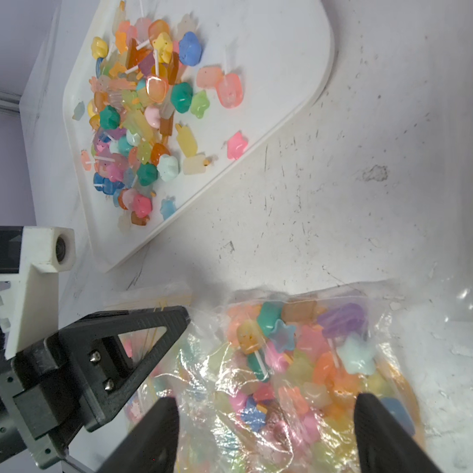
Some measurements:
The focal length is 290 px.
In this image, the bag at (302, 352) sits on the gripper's right.
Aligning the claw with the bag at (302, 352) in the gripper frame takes 25mm right and 56mm down.
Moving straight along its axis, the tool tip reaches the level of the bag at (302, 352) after 80mm.
